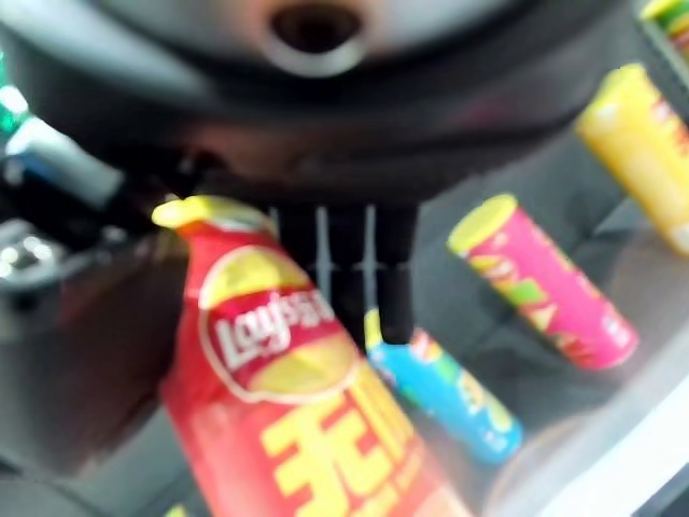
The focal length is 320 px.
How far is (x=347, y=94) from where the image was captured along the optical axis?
0.048m

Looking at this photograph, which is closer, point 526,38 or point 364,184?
point 526,38

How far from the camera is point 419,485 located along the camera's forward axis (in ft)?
0.219

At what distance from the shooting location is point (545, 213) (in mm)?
450

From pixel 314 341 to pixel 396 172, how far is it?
0.040 m

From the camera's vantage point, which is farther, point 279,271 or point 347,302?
point 347,302

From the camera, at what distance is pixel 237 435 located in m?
0.061

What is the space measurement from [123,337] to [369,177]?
53mm

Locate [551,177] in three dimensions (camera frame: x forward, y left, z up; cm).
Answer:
(44.3, -28.4, 12.5)

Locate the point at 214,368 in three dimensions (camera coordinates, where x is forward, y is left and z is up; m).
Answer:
(0.066, 0.026, -0.020)

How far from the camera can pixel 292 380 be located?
6.6 centimetres

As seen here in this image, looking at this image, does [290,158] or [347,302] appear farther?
[347,302]

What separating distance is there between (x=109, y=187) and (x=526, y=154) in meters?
0.076

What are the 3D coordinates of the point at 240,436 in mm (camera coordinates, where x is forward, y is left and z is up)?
(61, 19, -32)

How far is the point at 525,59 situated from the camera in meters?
0.046

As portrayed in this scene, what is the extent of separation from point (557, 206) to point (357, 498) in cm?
50.3

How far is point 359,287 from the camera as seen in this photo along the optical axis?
0.122 m

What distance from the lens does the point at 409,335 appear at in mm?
122

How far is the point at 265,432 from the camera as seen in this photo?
6.2cm

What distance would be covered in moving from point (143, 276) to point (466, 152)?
2.37 inches

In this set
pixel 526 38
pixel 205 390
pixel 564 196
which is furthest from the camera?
pixel 564 196

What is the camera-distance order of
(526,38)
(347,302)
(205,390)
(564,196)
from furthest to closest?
(564,196) > (347,302) > (205,390) > (526,38)
